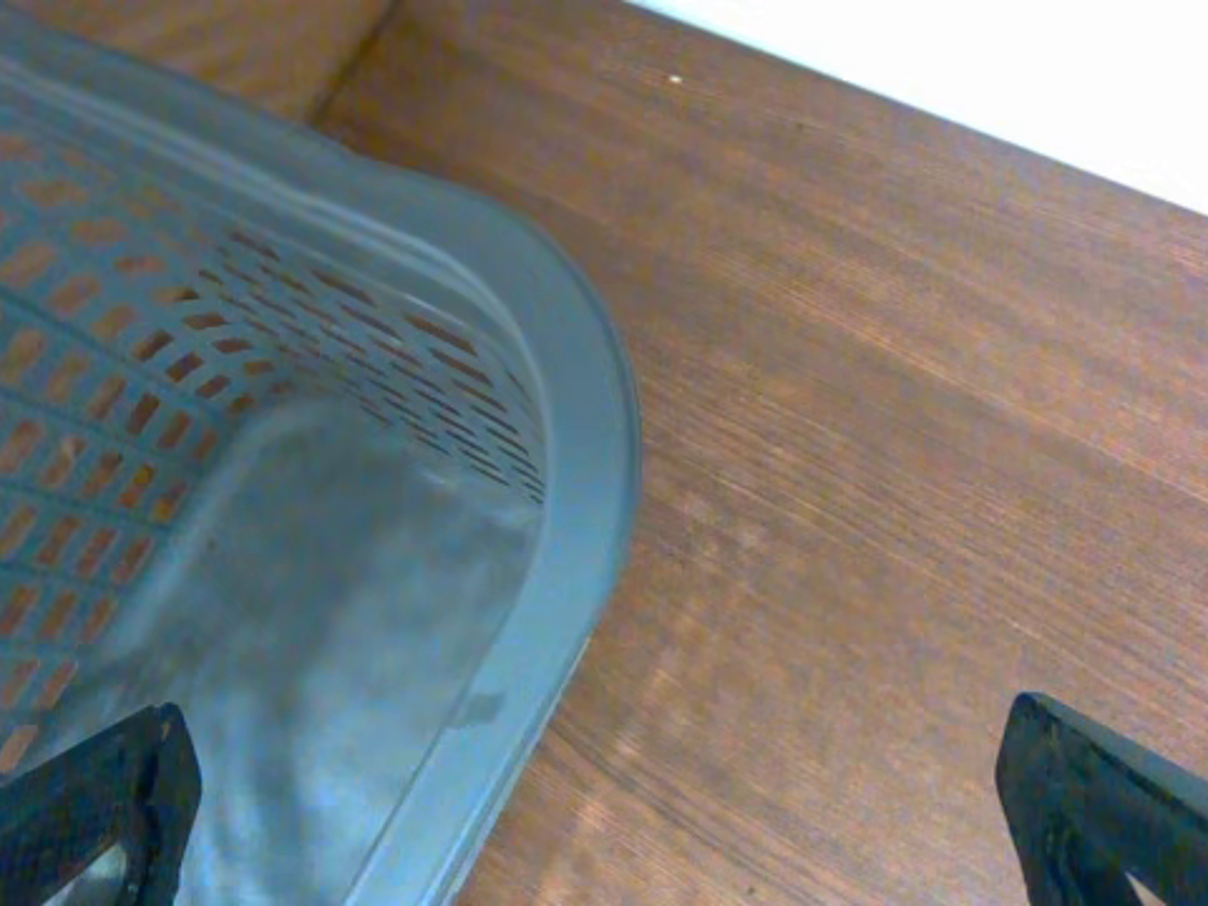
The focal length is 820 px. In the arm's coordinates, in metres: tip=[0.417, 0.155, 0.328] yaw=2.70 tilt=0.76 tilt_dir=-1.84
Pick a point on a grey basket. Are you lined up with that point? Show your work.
Grey basket: pixel (111, 268)
Going straight down, the gripper lands at: (704, 708)
Offset right in the image ~ -0.228 m
Offset up in the image ~ 0.169 m
Image right, in the arm's axes = (cos(yaw), sin(yaw)) = (cos(2.70), sin(2.70)) = (-0.904, 0.427)
Image up, in the arm's axes = (-sin(yaw), cos(yaw)) = (-0.427, -0.904)
Move = offset right * image right + offset up * image up = -0.228 * (-0.904, 0.427) + 0.169 * (-0.427, -0.904) = (0.134, -0.250) m
Goal = tip + move = (0.417, 0.155) + (0.134, -0.250) = (0.551, -0.095) m
Distance to move = sqrt(0.134**2 + (-0.250)**2) = 0.284 m
Lined up (within 0.02 m)? 0.284 >= 0.02, so no
